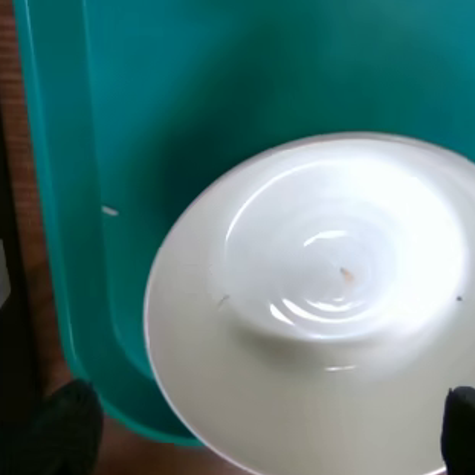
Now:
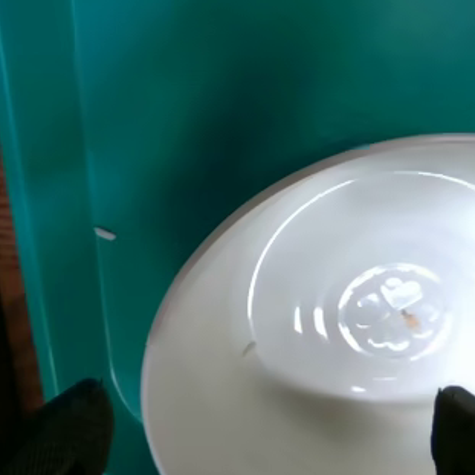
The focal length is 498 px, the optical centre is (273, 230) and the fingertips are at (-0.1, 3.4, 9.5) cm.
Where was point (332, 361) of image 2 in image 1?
[289, 310]
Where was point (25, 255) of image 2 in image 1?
[49, 232]
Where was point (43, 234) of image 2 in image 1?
[64, 211]
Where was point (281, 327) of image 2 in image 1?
[248, 283]
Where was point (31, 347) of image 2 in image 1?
[47, 306]
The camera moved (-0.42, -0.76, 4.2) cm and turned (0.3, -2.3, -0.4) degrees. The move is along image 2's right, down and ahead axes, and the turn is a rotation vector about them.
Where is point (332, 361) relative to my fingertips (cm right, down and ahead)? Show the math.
Match in image 1: (289, 310)
Lens distortion: small
Without the rotation = (289, 310) rotated by (-0.3, 2.3, 0.4) degrees = (309, 313)
Shift in y = 313 - 361 = -48 px
Pixels from centre = 313 - 230 = 83 px
Depth = (focal length * move down - pixels from centre * move ahead) / shift = (498 * (-0.76) - 83 * 4.2) / (-48) = (-378.48 - 348.6) / (-48) = -727.08 / (-48) = 15.1 cm
Right of the camera = (x - centre x) * depth / focal length = (332 - 273) * 15.1 / 498 = 1.8 cm
Down from the camera = (y - centre y) * depth / focal length = (361 - 230) * 15.1 / 498 = 4.0 cm
Offset = (right, down, depth) - fingertips = (1.8, 4.0, 15.1) - (-0.1, 3.4, 9.5) = (1.9, 0.6, 5.6) cm
Between the fingers? no
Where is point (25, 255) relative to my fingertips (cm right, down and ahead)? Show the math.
Match in image 1: (49, 232)
Lens distortion: small
Without the rotation = (49, 232) rotated by (-0.3, 2.3, 0.4) degrees = (73, 233)
Shift in x = 73 - 25 = 48 px
Pixels from centre = 73 - 273 = -200 px
Depth = (focal length * move right - pixels from centre * move ahead) / shift = (498 * (-0.42) - (-200) * 4.2) / 48 = (-209.16 - (-840)) / 48 = 630.84 / 48 = 13.1 cm
Right of the camera = (x - centre x) * depth / focal length = (25 - 273) * 13.1 / 498 = -6.5 cm
Down from the camera = (y - centre y) * depth / focal length = (255 - 230) * 13.1 / 498 = 0.7 cm
Offset = (right, down, depth) - fingertips = (-6.5, 0.7, 13.1) - (-0.1, 3.4, 9.5) = (-6.4, -2.7, 3.6) cm
Between the fingers? no
